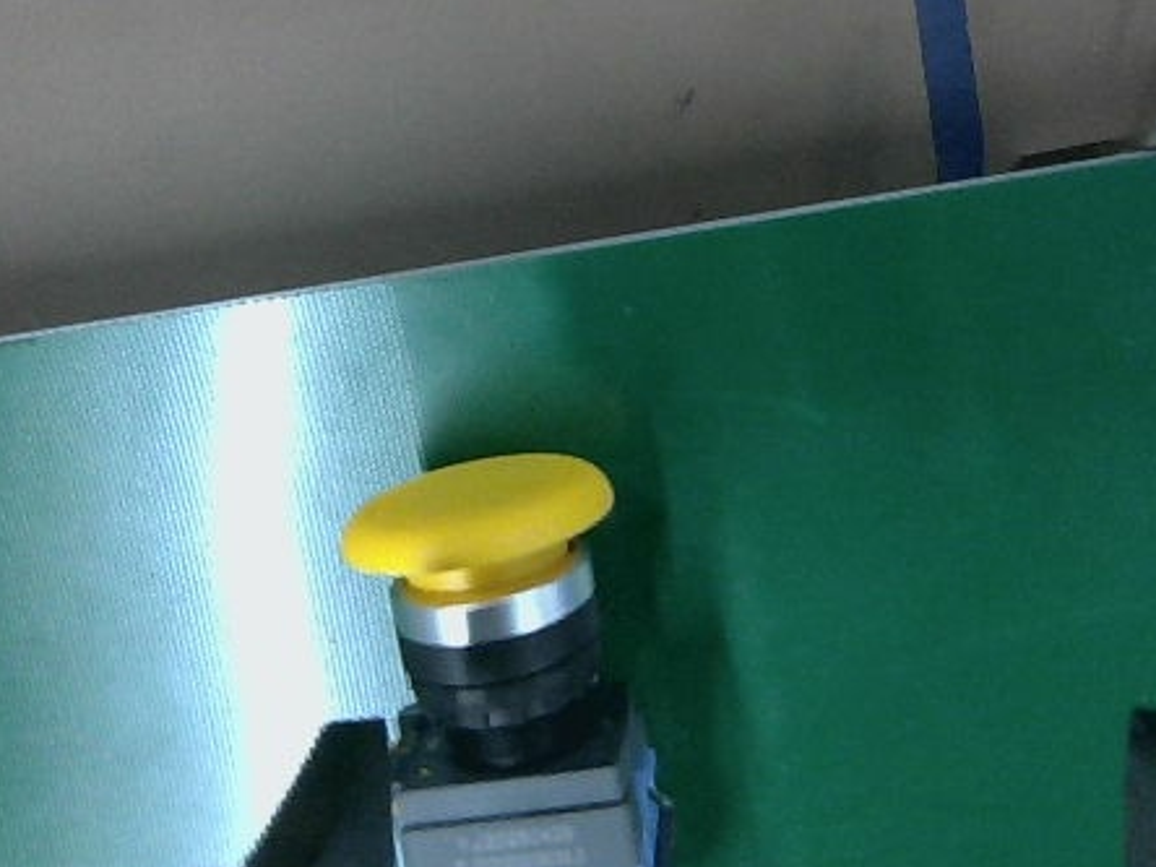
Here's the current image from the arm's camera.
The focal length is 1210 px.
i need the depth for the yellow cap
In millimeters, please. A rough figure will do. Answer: 167mm
